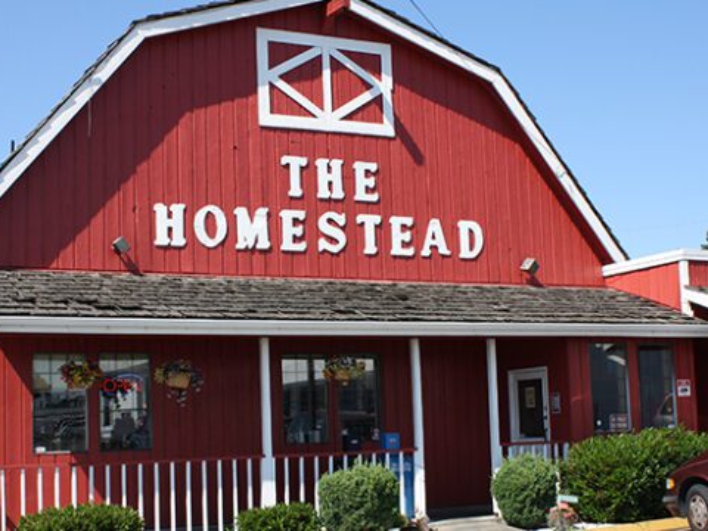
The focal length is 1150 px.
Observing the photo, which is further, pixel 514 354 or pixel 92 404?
pixel 514 354

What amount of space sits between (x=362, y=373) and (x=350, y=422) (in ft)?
2.73

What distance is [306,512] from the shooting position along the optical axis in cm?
1557

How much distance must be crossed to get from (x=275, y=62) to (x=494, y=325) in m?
5.78

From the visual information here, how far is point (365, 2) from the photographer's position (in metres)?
20.2

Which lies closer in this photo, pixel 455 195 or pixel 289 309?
pixel 289 309

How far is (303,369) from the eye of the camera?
18.9 meters

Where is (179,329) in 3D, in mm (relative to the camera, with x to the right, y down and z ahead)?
(-2397, 880, 15796)

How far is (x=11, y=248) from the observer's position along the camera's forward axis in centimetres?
1697

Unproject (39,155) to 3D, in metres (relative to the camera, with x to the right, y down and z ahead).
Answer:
(-4.73, -1.65, 17.28)

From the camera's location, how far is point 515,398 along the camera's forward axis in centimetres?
2055

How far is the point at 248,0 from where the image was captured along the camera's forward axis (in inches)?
753

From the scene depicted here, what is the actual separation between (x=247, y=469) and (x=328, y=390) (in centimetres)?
229

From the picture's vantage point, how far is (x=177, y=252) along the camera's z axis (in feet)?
59.6

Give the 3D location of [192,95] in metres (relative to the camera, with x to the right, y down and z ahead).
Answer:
(-2.63, -2.77, 18.75)

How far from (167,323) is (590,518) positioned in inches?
273

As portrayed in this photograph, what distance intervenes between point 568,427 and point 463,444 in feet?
6.75

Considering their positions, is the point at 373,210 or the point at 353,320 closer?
the point at 353,320

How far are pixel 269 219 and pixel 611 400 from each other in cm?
658

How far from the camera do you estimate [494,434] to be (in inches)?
721

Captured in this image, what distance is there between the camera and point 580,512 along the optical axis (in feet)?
56.9
